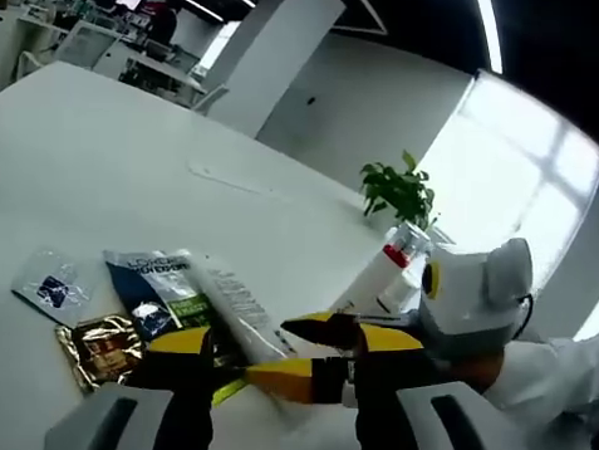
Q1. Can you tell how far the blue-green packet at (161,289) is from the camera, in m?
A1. About 0.22 m

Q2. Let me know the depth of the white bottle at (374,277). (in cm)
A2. About 31 cm

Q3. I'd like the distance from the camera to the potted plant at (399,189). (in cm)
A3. About 102 cm

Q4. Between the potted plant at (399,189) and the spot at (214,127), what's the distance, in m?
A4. About 0.77 m

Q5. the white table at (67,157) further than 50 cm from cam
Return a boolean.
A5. False

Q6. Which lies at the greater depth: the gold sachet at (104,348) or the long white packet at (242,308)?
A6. The long white packet

